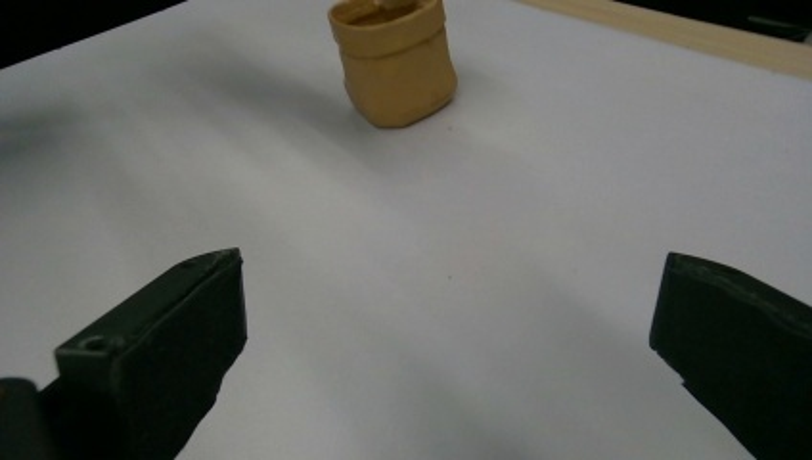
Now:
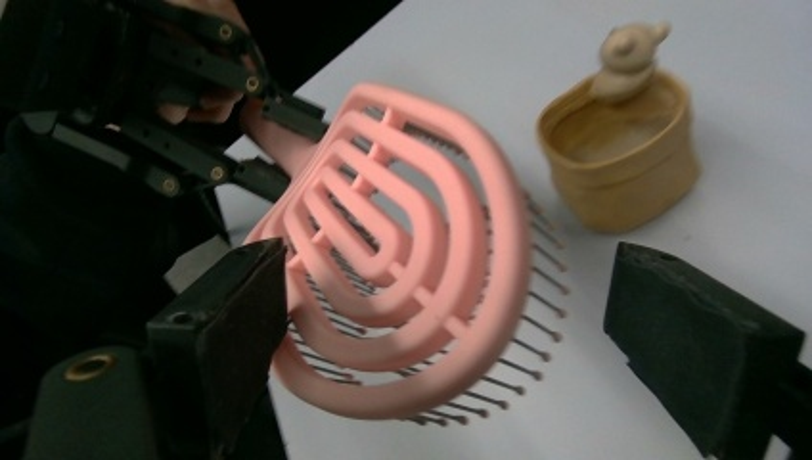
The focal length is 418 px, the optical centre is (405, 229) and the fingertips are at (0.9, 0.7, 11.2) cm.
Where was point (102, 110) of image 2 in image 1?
out of view
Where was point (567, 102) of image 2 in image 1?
[357, 4]
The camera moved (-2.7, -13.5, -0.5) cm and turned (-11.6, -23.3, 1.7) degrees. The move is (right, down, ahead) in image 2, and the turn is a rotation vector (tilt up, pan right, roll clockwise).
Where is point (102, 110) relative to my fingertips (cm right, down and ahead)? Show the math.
Match in image 1: out of view, so can't triangulate
Depth by eye ≈ 16.8 cm
Right of the camera ≈ -12.3 cm
Down from the camera ≈ -4.9 cm
From the fingertips = (right, down, depth) − fingertips = (-12.3, -4.9, 16.8) − (0.9, 0.7, 11.2) = (-13.2, -5.6, 5.6) cm
Between the fingers? no
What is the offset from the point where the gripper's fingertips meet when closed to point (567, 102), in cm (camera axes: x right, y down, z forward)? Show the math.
Match in image 1: (357, 4)
Lens distortion: small
Corrected for the turn = (357, 4) rotated by (11.6, 23.3, -1.7) degrees = (528, -133)
Disparity in y = -133 − 102 = -235 px
Pixels from centre = -133 − 229 = -362 px
Depth = (focal length × move down − pixels from centre × move ahead) ÷ disparity = (418 × (-13.5) − (-362) × (-0.5)) ÷ (-235) = (-5643 − 181) ÷ (-235) = -5824 ÷ (-235) = 24.8 cm
Right of the camera = (x − centre x) × depth ÷ focal length = (567 − 405) × 24.8 ÷ 418 = 9.6 cm
Down from the camera = (y − centre y) × depth ÷ focal length = (102 − 229) × 24.8 ÷ 418 = -7.5 cm
From the fingertips = (right, down, depth) − fingertips = (9.6, -7.5, 24.8) − (0.9, 0.7, 11.2) = (8.7, -8.2, 13.6) cm
Between the fingers? no
